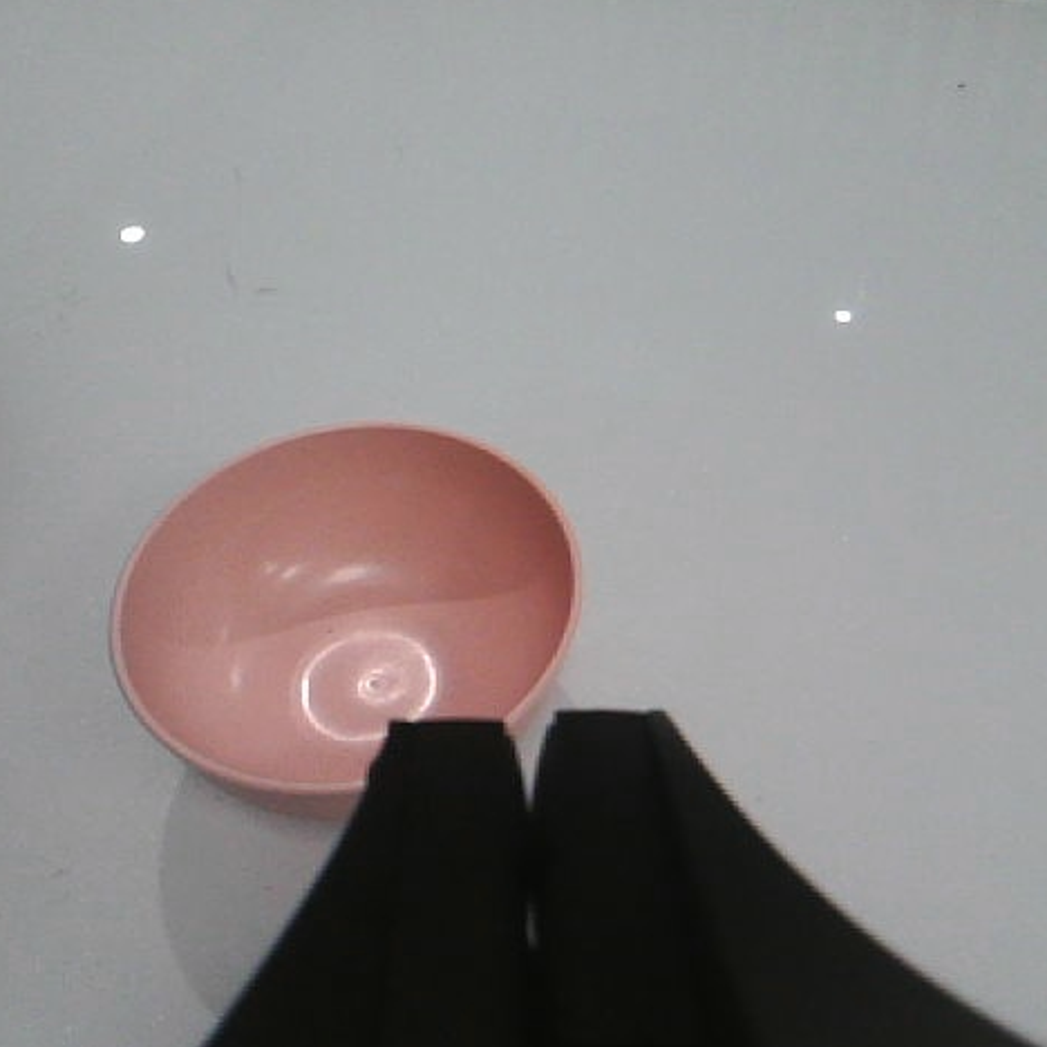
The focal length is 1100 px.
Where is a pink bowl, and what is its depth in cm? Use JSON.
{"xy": [354, 580], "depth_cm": 37.2}
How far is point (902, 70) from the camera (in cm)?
64.4
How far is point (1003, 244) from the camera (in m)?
0.522
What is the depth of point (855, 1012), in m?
0.069
